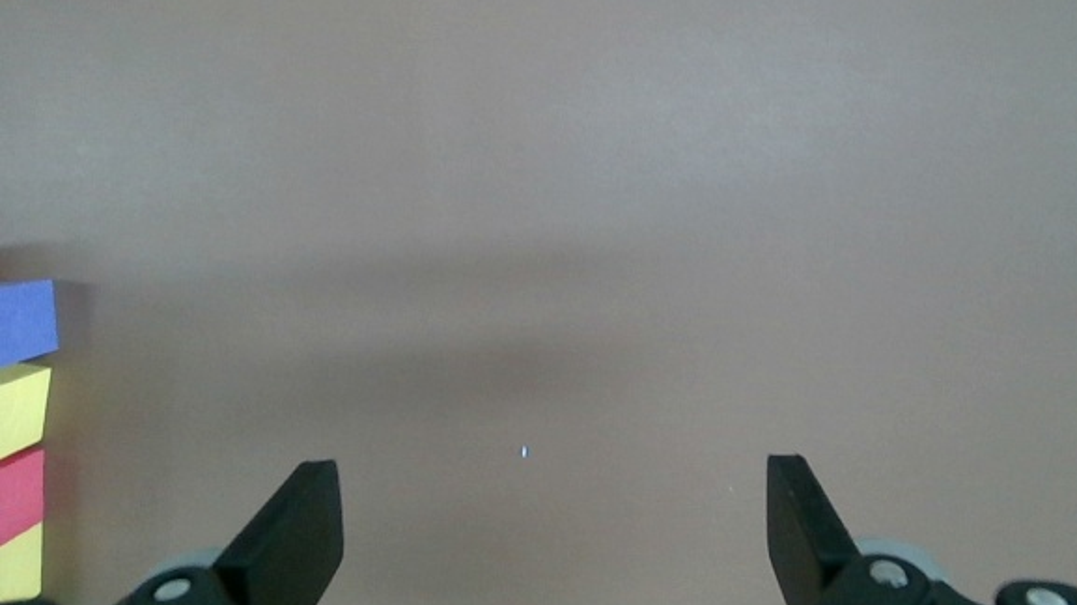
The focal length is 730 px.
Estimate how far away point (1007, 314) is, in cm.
58.1
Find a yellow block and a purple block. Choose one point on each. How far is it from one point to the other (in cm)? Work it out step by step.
Yellow block: at (23, 381), depth ≈ 57.2 cm
Purple block: at (27, 301), depth ≈ 56.8 cm
Offset across the image ≈ 6.5 cm
Depth offset = 57.2 - 56.8 = 0.4 cm
Straight-line distance = √(offset across the image² + depth offset²) = √(6.5² + 0.4²) = 6.5 cm
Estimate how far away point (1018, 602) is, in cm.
9.6
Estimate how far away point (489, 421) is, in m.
0.594
